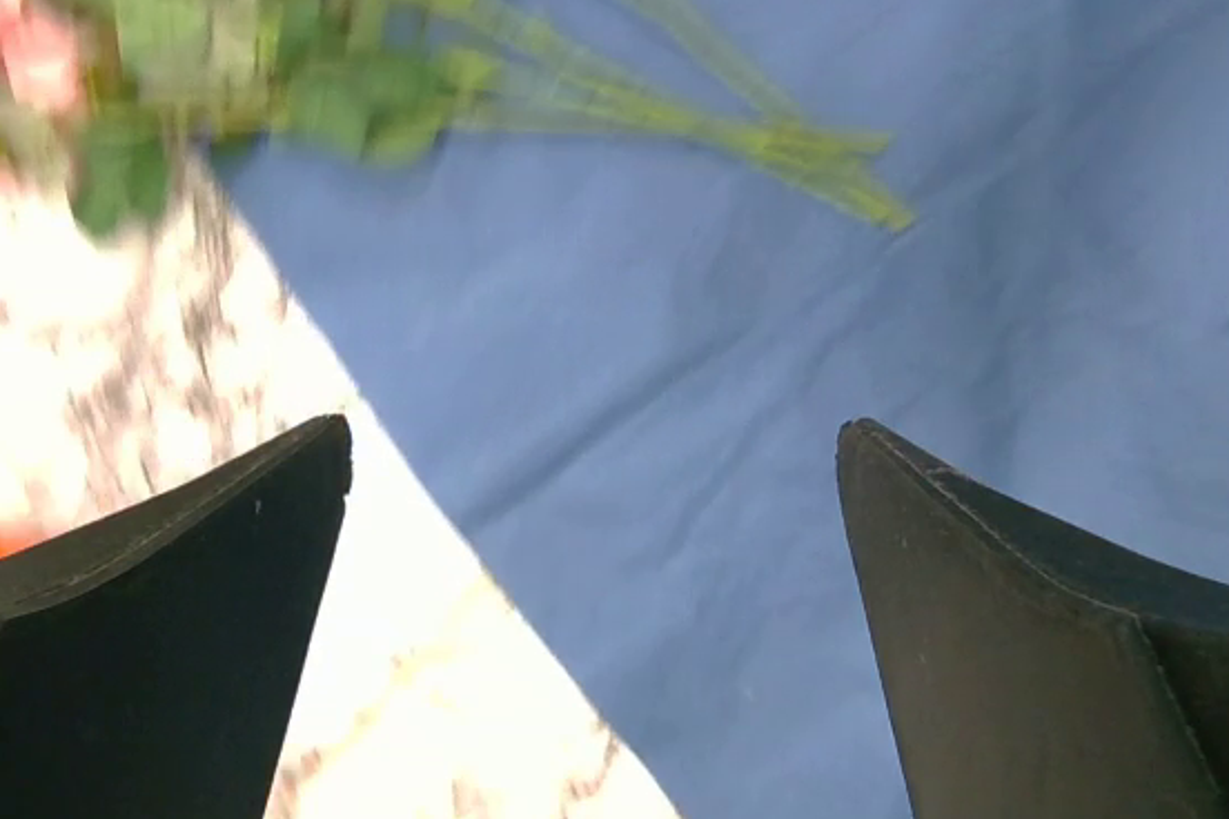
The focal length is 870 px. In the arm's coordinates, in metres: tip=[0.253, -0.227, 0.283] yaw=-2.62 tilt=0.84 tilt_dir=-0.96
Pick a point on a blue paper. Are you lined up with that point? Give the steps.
Blue paper: at (613, 343)
Spot straight below the gripper: (674, 343)
Error right in the image ≈ -0.029 m
Error up in the image ≈ -0.001 m
Image right, in the arm's axes = (cos(yaw), sin(yaw)) = (cos(-2.62), sin(-2.62)) = (-0.867, -0.498)
Image up, in the arm's axes = (-sin(yaw), cos(yaw)) = (0.498, -0.867)
Move = error right × image right + error up × image up = -0.029 × (-0.867, -0.498) + (-0.001) × (0.498, -0.867) = (0.025, 0.015) m
New position = tip + move = (0.253, -0.227) + (0.025, 0.015) = (0.278, -0.212) m
Length of the move = √(0.025² + 0.015²) = 0.029 m
Lined up (within 0.02 m)? 0.029 ≥ 0.02, so no
